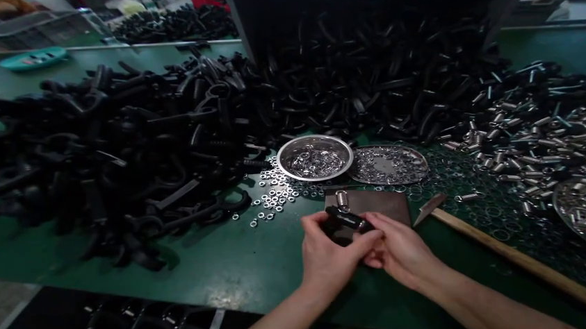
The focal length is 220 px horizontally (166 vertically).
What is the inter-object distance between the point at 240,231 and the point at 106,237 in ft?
0.782

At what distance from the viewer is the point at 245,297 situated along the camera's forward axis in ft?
1.108

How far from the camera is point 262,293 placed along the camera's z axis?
33.8cm

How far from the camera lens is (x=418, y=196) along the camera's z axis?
0.407 m

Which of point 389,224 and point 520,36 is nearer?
point 389,224

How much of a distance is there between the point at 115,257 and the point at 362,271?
427 mm

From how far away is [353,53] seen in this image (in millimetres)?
577

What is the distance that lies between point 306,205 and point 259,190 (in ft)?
0.371

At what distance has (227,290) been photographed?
0.353 metres

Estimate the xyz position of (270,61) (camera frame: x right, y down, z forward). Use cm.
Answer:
(-6.0, -39.0, 61.5)

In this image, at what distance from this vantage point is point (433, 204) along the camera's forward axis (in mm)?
373

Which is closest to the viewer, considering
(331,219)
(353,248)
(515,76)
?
(353,248)

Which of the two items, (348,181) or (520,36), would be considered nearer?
(348,181)

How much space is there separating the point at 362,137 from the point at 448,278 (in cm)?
40.8

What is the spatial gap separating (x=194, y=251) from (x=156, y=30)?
170.3cm

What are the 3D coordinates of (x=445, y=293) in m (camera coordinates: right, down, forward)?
(0.159, 0.179, 0.216)

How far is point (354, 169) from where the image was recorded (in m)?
0.473

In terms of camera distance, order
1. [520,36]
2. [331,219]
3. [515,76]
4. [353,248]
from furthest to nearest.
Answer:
[520,36] > [515,76] > [331,219] > [353,248]

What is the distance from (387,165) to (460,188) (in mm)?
148

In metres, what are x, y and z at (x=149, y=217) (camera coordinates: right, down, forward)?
(-0.262, 0.130, 0.425)

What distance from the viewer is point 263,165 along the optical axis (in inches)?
20.54

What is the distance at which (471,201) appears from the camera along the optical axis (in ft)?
1.256
